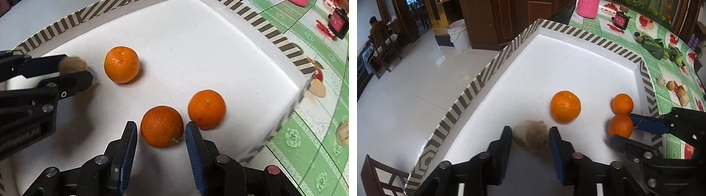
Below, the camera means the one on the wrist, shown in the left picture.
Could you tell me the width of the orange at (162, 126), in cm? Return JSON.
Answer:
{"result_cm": 3.2}
